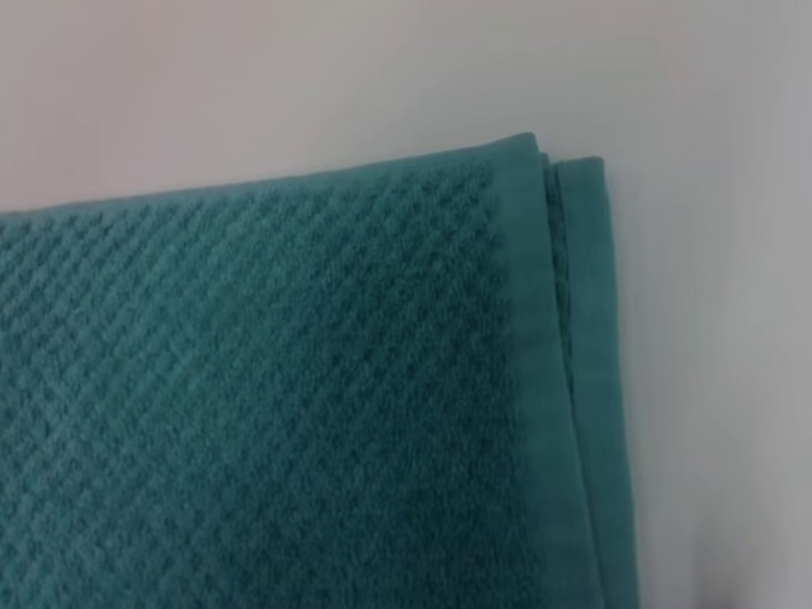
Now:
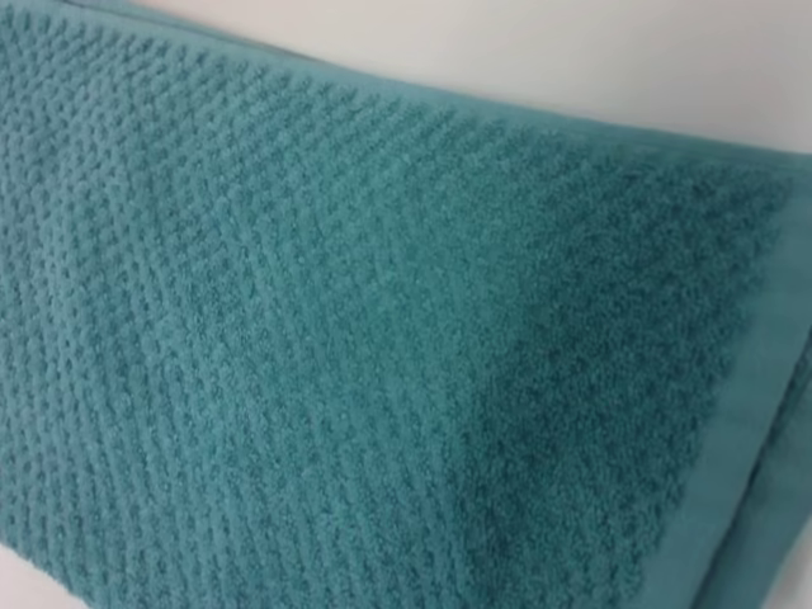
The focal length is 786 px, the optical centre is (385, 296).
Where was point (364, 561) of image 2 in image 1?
out of view
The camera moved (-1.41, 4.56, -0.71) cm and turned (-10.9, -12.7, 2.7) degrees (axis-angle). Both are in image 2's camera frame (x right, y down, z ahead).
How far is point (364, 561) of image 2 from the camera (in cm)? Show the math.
In image 1: out of view, so can't triangulate
Estimated depth ≈ 22.1 cm
